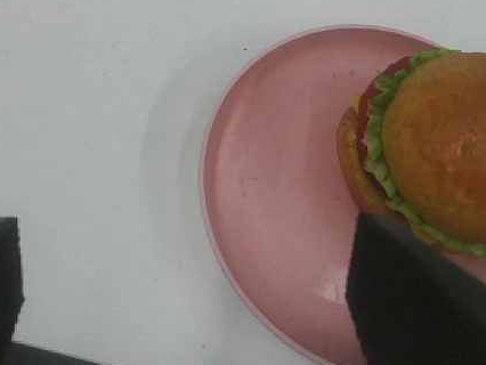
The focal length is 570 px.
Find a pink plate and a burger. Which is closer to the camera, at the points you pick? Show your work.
Pink plate: pixel (276, 212), depth ≈ 33.8 cm
Burger: pixel (453, 156), depth ≈ 26.0 cm
Comparison: 26.0 < 33.8
Answer: burger
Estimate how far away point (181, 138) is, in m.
0.361
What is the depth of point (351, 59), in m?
0.378
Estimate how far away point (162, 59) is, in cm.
38.3
